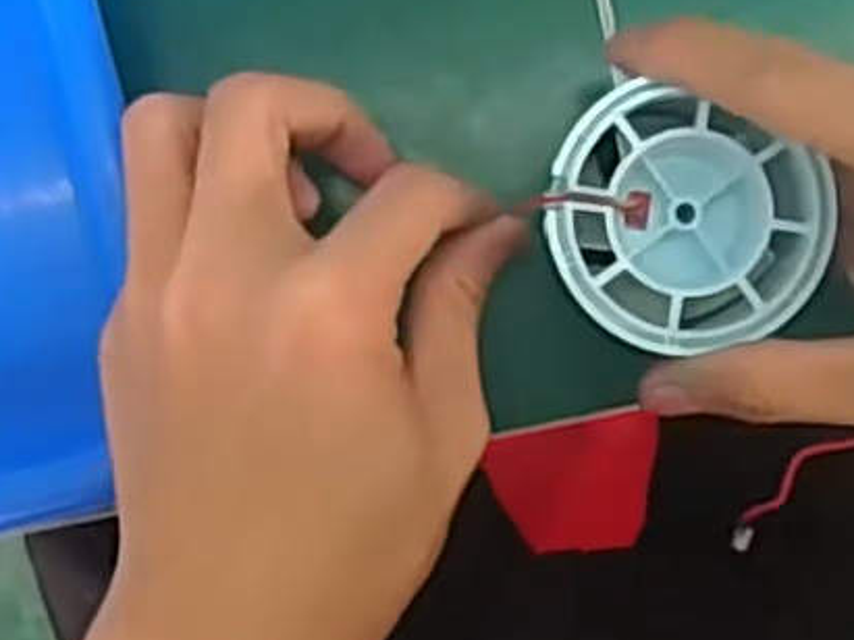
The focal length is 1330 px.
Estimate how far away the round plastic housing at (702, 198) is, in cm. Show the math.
Edges: (542, 219), (838, 217)
Real size ≈ 6.0 cm
Size in the image = √((838 − 542)² + (219 − 217)²) = 296 px
Depth = focal length × real size / size in the image = 1330 × 6.0 / 296 = 27.0 cm
